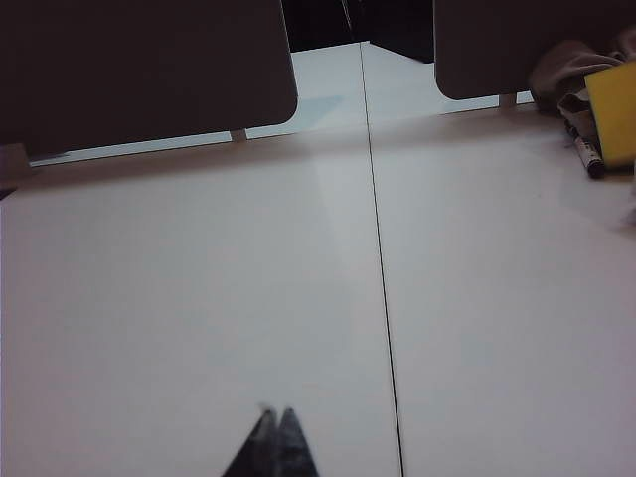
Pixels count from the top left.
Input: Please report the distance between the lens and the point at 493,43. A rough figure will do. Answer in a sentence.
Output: It's about 60 centimeters away.
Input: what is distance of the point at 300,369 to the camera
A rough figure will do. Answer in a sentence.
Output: I'd estimate 29 centimeters.
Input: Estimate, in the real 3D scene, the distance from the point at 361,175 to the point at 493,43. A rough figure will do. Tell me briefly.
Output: approx 27 centimeters
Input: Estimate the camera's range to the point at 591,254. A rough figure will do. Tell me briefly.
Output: 35 centimeters.
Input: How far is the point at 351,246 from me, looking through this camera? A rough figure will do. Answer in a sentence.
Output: It's roughly 40 centimeters from the lens.
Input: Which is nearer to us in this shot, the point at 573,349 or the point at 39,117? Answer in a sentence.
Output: The point at 573,349 is closest.
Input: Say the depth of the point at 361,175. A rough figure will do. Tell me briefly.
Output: Estimated at 53 centimeters.
